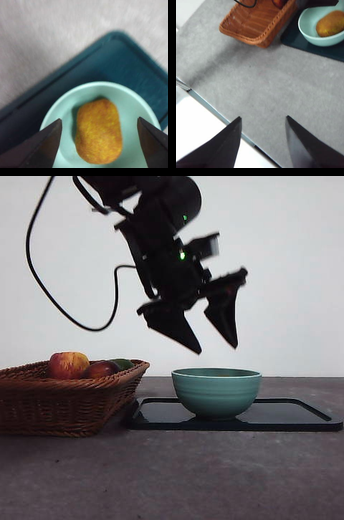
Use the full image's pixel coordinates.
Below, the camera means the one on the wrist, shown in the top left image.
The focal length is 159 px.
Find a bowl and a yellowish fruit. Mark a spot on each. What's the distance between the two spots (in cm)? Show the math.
Bowl: pixel (132, 101), depth ≈ 18.5 cm
Yellowish fruit: pixel (98, 131), depth ≈ 16.7 cm
Offset across the image ≈ 5.0 cm
Depth offset = 18.5 − 16.7 = 1.8 cm
Total distance = √(offset across the image² + depth offset²) = √(5.0² + 1.8²) = 5.3 cm
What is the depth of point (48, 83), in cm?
22.0
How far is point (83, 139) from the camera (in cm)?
16.8
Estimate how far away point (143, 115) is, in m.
0.182
